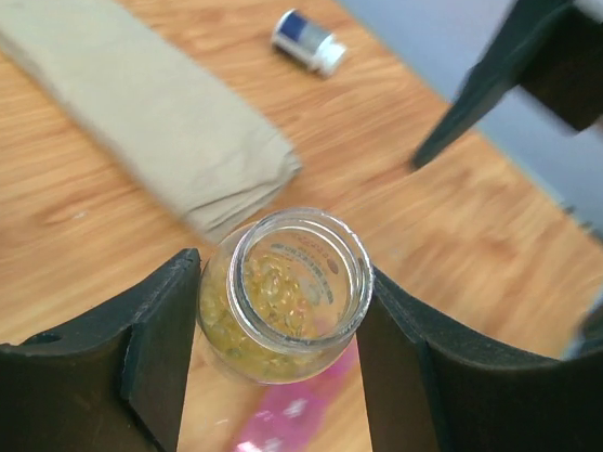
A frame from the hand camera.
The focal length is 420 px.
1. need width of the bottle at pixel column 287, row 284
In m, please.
Something like 0.049 m.
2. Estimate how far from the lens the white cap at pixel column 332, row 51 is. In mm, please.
Roughly 523 mm from the viewpoint.
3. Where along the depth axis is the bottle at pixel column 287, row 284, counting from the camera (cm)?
Close to 11.6 cm.
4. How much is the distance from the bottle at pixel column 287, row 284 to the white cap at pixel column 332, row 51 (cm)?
The distance is about 46.7 cm.
